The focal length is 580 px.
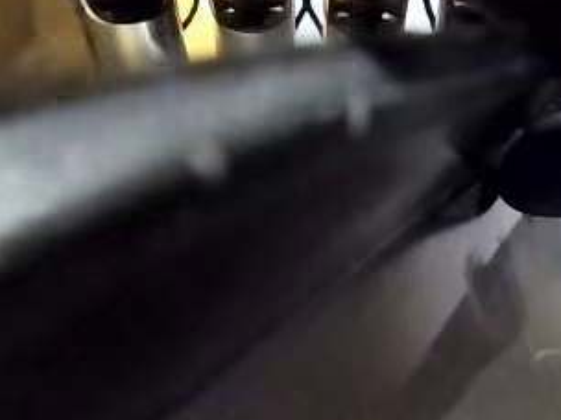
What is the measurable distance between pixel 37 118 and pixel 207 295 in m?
0.023

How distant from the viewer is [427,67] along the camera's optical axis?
0.066 m

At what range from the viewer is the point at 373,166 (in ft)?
0.224

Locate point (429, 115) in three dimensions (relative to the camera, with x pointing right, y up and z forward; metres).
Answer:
(0.017, 0.011, 0.069)

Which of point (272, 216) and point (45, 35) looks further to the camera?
point (45, 35)

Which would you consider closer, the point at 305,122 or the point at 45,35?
the point at 305,122

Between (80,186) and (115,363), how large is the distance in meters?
0.018

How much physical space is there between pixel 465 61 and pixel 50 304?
0.170 ft

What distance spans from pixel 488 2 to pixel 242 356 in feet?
0.157

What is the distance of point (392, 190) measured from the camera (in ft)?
0.243

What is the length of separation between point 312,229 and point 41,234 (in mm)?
31

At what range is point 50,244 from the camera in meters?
0.044

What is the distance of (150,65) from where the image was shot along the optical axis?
0.087m

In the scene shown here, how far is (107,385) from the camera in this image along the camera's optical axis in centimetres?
5.4

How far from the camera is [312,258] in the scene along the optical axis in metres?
0.068

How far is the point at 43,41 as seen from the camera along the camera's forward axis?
0.335 feet

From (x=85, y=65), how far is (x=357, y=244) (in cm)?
6.0

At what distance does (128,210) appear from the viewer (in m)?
0.048

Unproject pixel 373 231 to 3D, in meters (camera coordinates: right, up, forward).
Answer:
(0.012, -0.003, 0.076)

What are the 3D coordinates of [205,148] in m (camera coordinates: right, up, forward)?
(-0.006, 0.005, 0.051)
